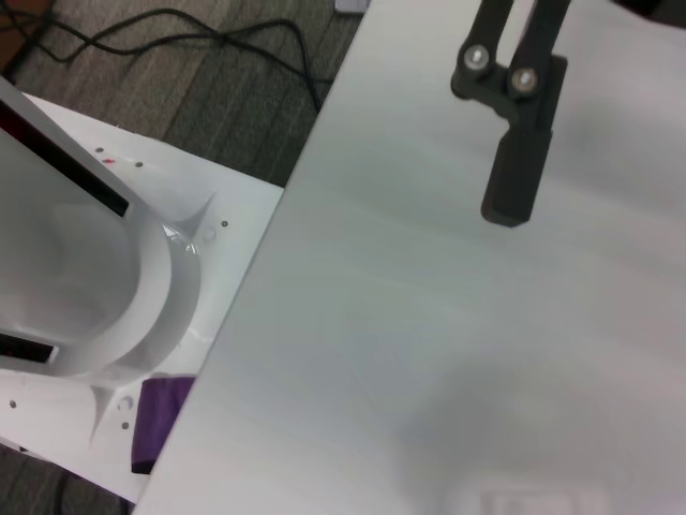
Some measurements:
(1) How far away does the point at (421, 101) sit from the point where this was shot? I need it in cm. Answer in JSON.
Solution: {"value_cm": 25.2}
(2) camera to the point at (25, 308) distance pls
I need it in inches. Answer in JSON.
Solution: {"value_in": 20.9}
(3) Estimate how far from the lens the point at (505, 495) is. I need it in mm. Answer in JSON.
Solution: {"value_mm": 211}
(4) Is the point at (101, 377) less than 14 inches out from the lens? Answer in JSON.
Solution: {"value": false}
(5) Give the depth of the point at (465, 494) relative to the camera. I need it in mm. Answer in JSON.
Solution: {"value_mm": 212}
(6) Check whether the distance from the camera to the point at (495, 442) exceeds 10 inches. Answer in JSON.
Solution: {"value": false}
